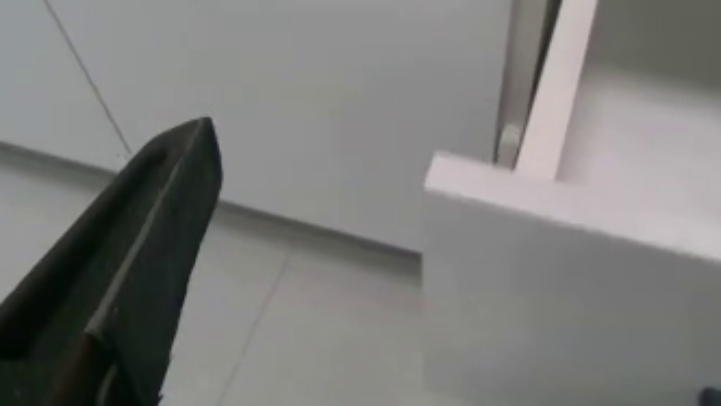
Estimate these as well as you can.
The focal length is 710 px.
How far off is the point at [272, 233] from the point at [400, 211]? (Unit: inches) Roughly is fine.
7 inches

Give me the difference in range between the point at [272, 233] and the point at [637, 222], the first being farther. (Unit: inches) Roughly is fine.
21 inches

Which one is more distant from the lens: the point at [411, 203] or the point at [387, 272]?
The point at [387, 272]

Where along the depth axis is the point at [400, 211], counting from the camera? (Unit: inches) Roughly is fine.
25 inches

